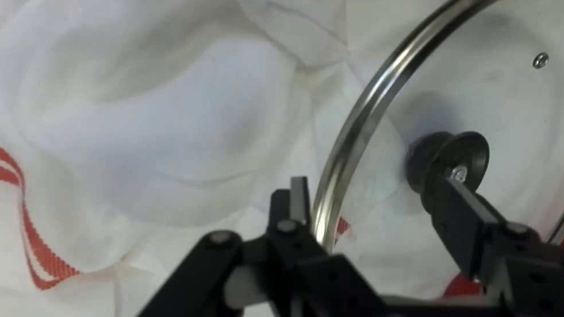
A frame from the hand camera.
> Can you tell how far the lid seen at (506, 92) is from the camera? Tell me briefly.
The lid seen at (506, 92) has a depth from the camera of 29.2 centimetres.
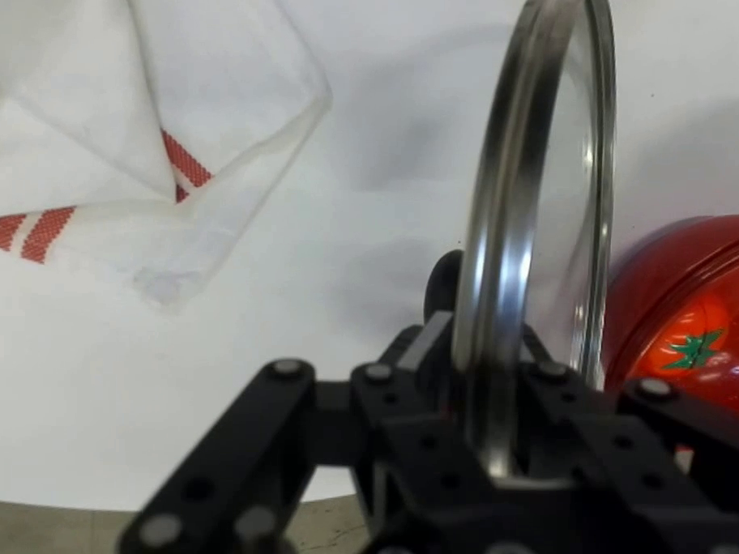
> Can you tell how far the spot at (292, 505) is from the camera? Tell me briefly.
The spot at (292, 505) has a depth from the camera of 9.3 centimetres.
